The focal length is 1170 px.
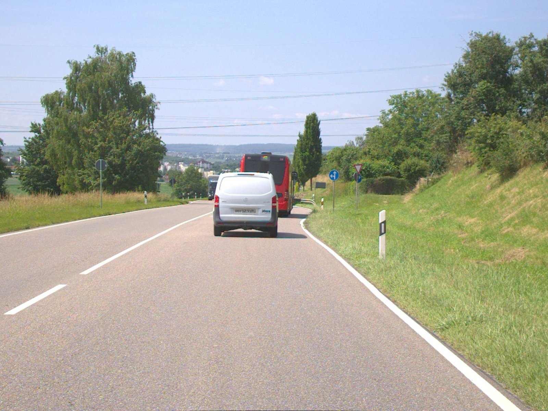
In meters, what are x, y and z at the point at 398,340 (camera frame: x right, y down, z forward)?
(1.21, 1.31, 11.45)

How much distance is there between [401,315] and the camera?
45.2ft

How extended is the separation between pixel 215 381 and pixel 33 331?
3.29m

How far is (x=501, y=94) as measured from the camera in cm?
7962

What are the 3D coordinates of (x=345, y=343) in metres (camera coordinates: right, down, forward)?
(0.68, 1.31, 11.21)

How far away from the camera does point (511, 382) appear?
8.82 m

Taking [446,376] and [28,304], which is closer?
[446,376]

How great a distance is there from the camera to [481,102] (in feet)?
260

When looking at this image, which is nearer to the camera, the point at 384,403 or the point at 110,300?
the point at 384,403

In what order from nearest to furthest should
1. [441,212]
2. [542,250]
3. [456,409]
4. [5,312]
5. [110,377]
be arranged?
[456,409], [110,377], [5,312], [542,250], [441,212]

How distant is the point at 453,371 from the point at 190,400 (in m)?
2.49

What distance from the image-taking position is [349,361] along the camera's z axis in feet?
33.6

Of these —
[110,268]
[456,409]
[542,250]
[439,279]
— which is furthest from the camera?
[542,250]

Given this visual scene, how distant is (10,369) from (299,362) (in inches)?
94.3

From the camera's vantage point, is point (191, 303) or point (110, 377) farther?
point (191, 303)

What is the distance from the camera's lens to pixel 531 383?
28.2ft

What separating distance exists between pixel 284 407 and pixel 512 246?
2105 cm

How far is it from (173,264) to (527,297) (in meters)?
8.87

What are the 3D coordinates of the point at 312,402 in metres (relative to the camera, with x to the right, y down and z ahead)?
(0.27, 1.36, 8.14)

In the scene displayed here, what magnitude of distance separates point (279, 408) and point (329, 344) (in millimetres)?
3179

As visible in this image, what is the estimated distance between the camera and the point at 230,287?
17004 mm

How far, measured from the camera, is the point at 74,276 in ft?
60.2

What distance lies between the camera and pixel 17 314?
42.7 feet
